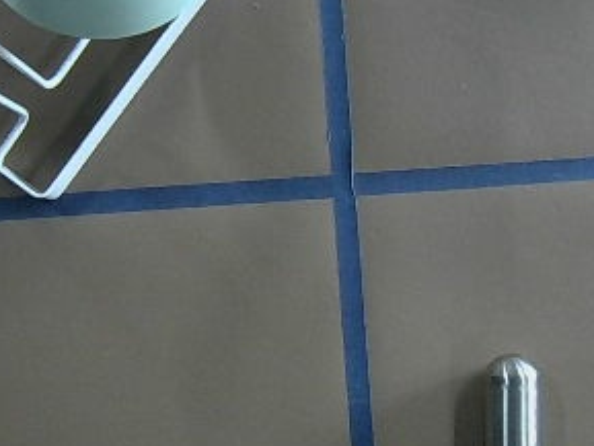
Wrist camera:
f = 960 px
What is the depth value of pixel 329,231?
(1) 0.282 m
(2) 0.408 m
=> (2) 0.408 m
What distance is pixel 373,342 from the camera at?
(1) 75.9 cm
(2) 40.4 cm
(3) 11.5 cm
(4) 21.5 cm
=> (2) 40.4 cm
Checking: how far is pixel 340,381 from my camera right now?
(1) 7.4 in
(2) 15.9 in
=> (2) 15.9 in
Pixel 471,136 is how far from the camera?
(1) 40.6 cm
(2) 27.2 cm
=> (1) 40.6 cm
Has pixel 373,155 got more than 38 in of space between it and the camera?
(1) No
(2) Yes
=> (1) No
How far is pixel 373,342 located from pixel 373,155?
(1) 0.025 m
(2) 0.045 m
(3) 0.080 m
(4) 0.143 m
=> (3) 0.080 m
